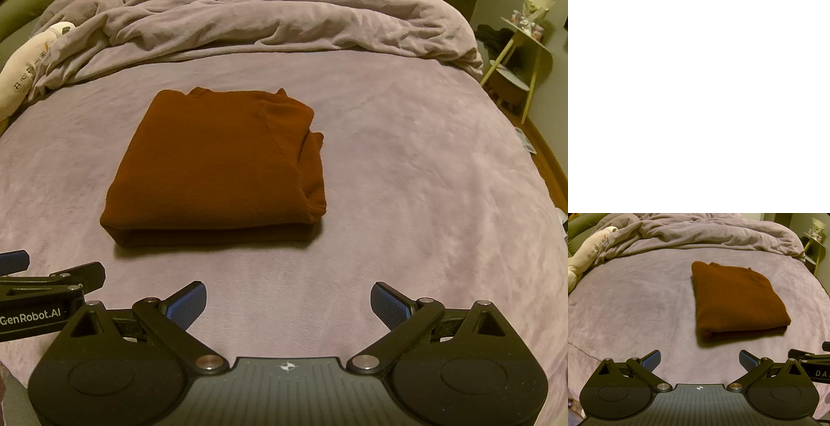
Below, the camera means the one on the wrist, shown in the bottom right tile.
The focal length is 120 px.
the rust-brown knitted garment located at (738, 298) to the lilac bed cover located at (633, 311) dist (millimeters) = 270
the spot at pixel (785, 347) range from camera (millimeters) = 230
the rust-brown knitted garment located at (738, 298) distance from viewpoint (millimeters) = 246
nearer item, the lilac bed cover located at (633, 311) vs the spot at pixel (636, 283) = lilac bed cover located at (633, 311)
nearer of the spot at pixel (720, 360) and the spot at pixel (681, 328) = spot at pixel (720, 360)
